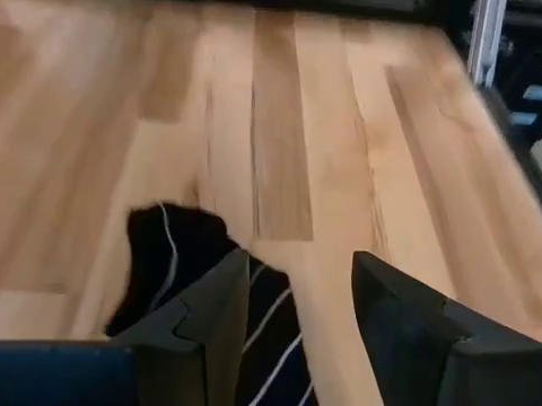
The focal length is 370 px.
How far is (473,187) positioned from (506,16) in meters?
0.296

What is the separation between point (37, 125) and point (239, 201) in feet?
0.544

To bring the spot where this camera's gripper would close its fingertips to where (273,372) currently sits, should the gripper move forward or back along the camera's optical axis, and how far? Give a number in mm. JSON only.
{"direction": "forward", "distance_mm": 78}

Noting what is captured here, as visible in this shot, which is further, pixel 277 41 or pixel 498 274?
pixel 277 41

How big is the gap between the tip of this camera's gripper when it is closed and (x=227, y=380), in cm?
4.3

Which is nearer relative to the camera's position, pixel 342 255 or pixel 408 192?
pixel 342 255

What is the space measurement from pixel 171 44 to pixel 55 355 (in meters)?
0.376

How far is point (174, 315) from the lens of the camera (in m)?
0.066

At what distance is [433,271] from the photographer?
235 millimetres

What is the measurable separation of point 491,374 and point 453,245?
8.73 inches

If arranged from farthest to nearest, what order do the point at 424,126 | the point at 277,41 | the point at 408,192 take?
the point at 277,41 > the point at 424,126 > the point at 408,192

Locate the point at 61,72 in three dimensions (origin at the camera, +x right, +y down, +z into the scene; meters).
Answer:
(-0.180, -0.112, 0.313)

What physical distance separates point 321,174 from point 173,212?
0.366ft

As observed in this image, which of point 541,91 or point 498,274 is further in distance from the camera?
point 541,91

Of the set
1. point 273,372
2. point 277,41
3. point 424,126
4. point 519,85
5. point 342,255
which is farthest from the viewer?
point 519,85

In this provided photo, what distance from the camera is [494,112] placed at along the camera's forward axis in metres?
0.352

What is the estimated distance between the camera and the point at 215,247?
8.96 inches

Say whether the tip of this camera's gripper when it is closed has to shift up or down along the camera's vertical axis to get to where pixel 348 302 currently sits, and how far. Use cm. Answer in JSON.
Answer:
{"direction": "down", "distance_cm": 3.9}

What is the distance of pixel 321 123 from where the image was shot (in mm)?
312

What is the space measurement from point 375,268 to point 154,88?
0.282m

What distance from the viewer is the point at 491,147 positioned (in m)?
0.319

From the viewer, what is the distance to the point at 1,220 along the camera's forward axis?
223mm

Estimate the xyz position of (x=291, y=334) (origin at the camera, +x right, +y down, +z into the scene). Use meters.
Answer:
(0.011, 0.073, 0.201)

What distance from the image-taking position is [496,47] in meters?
0.381

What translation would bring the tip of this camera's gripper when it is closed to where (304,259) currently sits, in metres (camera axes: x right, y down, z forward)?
(0.011, 0.016, 0.121)

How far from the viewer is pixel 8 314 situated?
7.48 inches

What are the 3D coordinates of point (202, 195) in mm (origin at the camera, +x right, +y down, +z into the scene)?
(-47, -5, 252)
